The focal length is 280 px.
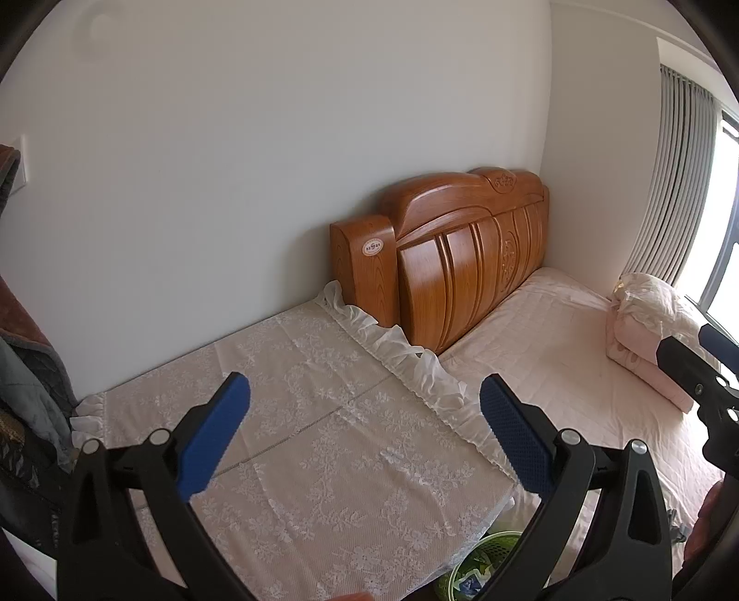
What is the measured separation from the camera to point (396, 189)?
672 mm

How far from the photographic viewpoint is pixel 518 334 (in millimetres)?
1049

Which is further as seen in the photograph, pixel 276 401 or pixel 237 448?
pixel 276 401

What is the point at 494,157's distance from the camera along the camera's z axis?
969mm

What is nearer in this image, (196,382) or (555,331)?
(196,382)

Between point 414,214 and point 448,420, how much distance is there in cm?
48.5

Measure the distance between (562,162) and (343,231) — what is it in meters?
1.531

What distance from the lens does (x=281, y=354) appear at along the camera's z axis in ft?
1.781

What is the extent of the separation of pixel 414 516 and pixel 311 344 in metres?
0.379

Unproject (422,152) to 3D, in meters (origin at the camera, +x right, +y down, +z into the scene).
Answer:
(0.164, -0.423, 0.719)

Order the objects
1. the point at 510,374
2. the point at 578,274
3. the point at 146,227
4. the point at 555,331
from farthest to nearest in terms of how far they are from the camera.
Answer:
the point at 578,274, the point at 555,331, the point at 510,374, the point at 146,227

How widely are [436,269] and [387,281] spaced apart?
0.168 metres

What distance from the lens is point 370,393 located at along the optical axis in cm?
47.5

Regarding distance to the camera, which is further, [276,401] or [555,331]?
[555,331]

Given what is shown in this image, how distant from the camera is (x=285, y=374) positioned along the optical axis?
0.501 m

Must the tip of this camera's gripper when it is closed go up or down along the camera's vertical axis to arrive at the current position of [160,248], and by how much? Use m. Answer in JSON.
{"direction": "up", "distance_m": 0.133}

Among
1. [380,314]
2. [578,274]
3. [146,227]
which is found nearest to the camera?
[146,227]

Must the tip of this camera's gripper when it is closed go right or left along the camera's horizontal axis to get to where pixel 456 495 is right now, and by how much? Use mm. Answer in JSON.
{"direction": "right", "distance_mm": 129}

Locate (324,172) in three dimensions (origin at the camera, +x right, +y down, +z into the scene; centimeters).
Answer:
(-8.8, -28.1, 57.0)

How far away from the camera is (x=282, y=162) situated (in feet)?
1.645

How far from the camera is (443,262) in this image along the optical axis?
30.66 inches

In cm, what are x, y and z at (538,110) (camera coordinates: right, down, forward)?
(93.3, -102.7, 105.5)

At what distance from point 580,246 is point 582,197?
0.303m

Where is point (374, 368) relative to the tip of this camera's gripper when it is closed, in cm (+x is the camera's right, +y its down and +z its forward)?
(1.9, 9.0, 39.0)

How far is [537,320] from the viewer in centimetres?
112.4

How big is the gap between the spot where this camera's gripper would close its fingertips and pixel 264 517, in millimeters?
329

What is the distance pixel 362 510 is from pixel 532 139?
1.666 m
